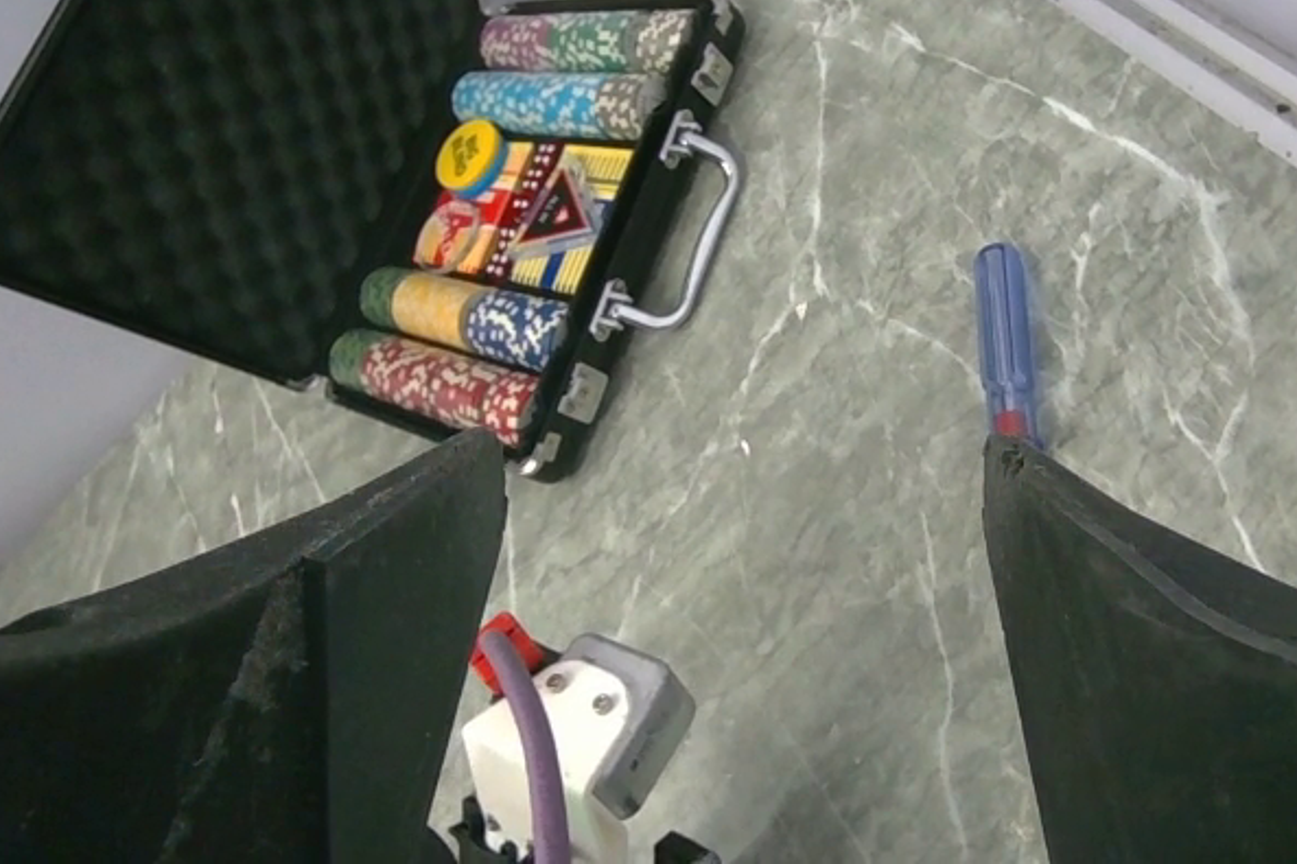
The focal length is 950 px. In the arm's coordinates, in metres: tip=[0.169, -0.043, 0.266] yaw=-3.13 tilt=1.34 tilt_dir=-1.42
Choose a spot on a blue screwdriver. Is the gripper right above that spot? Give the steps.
Blue screwdriver: at (1005, 333)
Where the gripper would land: (1116, 636)
Offset right in the picture: about -0.026 m
Offset up in the picture: about 0.123 m
Picture right, in the arm's axes = (cos(yaw), sin(yaw)) = (cos(-3.13), sin(-3.13)) = (-1.000, -0.012)
Picture up, in the arm's axes = (-sin(yaw), cos(yaw)) = (0.012, -1.000)
Move = offset right * picture right + offset up * picture up = -0.026 * (-1.000, -0.012) + 0.123 * (0.012, -1.000) = (0.027, -0.123) m
Target = tip + move = (0.169, -0.043) + (0.027, -0.123) = (0.196, -0.166) m
Length of the move = sqrt(0.027^2 + (-0.123)^2) = 0.126 m
Lined up (within 0.02 m)? 0.126 >= 0.02, so no
